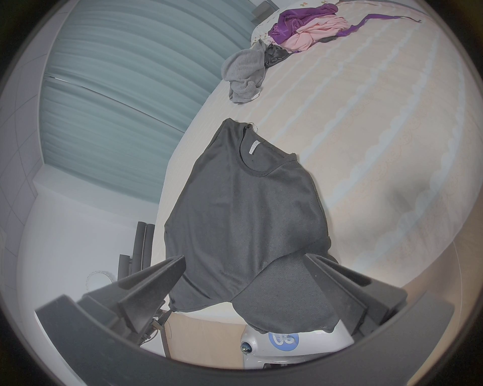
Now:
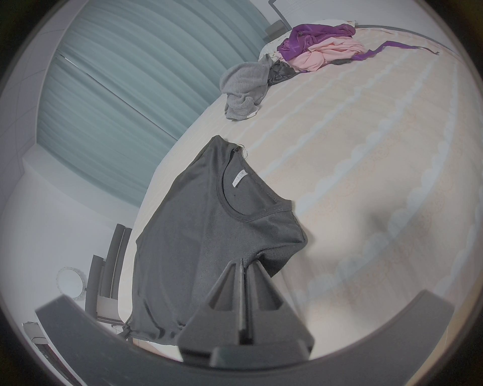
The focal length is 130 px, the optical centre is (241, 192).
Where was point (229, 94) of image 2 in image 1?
[231, 81]
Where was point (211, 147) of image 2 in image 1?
[225, 129]
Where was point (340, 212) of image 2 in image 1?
[330, 154]
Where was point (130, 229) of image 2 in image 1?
[151, 224]
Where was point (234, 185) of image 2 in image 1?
[250, 153]
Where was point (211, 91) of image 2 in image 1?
[210, 80]
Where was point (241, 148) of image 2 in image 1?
[251, 125]
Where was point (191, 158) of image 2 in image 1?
[206, 143]
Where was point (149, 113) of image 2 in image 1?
[152, 112]
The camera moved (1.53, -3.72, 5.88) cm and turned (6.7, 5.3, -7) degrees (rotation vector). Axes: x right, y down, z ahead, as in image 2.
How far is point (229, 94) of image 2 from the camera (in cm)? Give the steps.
Match in image 1: (231, 81)
Lens distortion: too large to triangulate
Depth by eye ≈ 33.4 cm
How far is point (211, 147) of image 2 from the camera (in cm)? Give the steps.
Match in image 1: (225, 129)
Lens distortion: too large to triangulate
Depth by eye ≈ 32.6 cm
